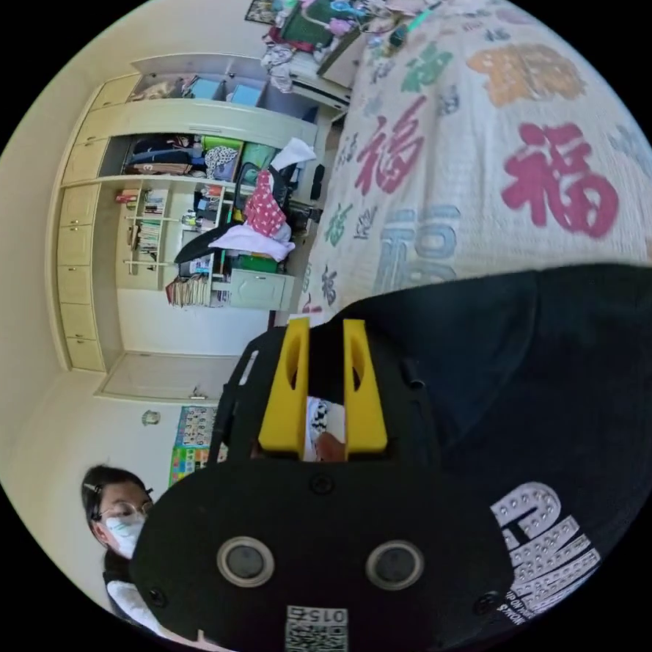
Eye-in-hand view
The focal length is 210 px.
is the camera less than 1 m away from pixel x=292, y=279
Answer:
No
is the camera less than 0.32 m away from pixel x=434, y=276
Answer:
Yes
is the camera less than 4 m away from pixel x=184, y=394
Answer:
Yes
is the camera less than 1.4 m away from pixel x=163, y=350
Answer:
No
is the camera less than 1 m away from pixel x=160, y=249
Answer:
No
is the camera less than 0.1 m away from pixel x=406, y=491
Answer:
Yes
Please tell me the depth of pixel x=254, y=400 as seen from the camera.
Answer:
About 0.07 m
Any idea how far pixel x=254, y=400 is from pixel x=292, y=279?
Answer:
About 2.21 m
